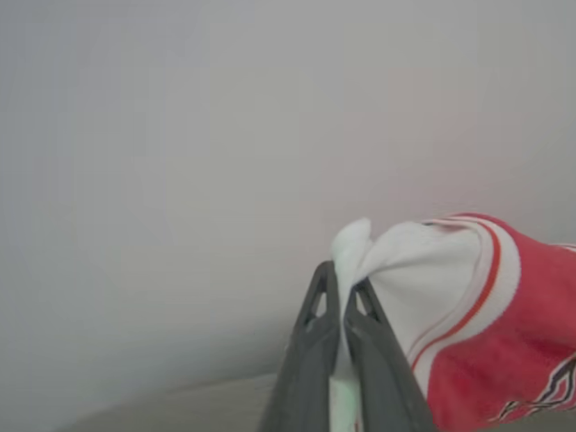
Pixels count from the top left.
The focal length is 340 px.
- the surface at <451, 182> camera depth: 347 millimeters
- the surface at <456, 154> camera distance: 329 millimeters
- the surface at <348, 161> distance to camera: 335 millimeters
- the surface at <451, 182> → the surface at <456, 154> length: 33 millimeters
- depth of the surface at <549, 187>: 353 millimeters
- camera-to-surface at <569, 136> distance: 319 millimeters
